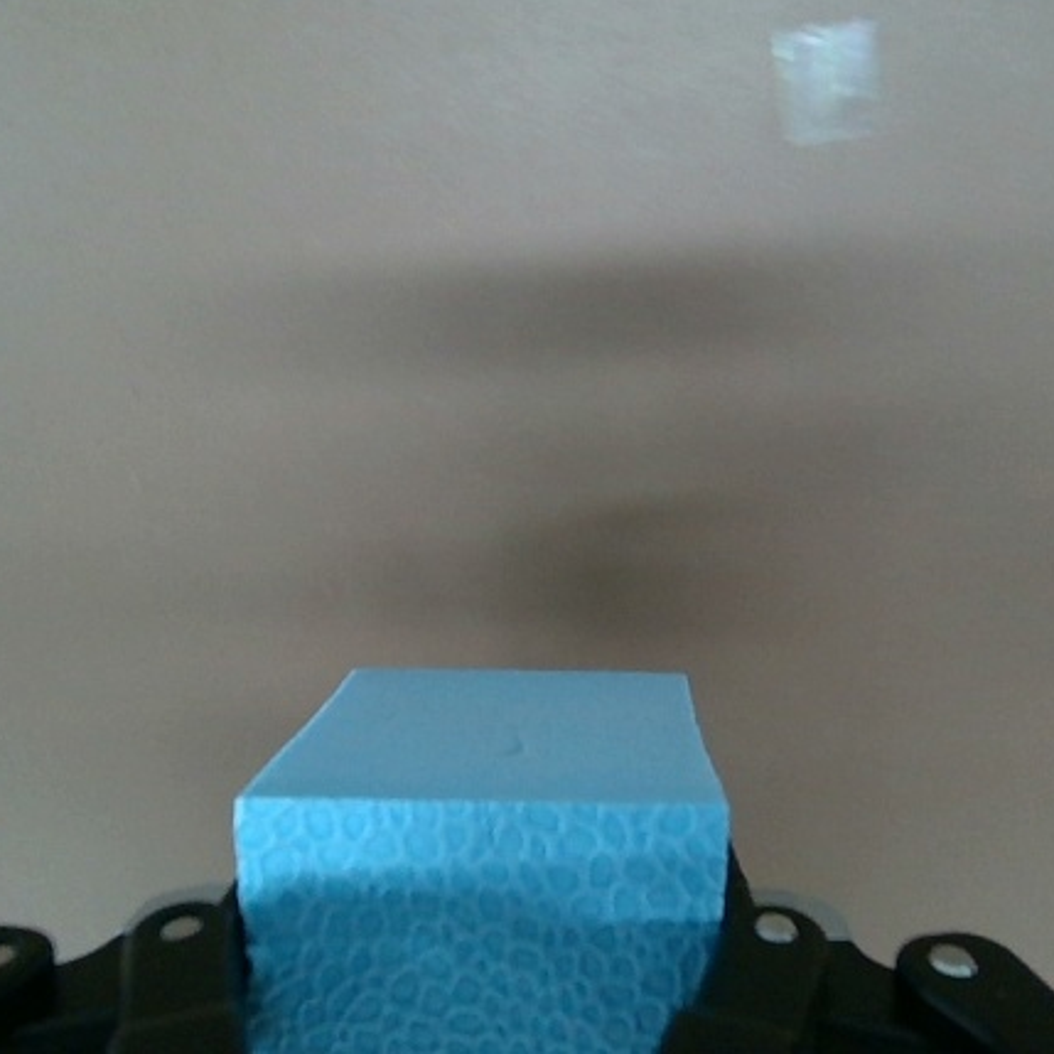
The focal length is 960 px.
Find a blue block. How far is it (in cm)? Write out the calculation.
Pixel: (485, 851)
Opposite edges: (239, 862), (726, 862)
Size in pixels = 726 − 239 = 487 px
Actual size ≈ 5.9 cm
Distance = focal length × actual size ÷ size in pixels = 960 × 5.9 ÷ 487 = 11.6 cm
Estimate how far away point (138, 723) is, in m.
0.350
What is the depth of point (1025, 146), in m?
0.263
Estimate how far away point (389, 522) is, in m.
0.316
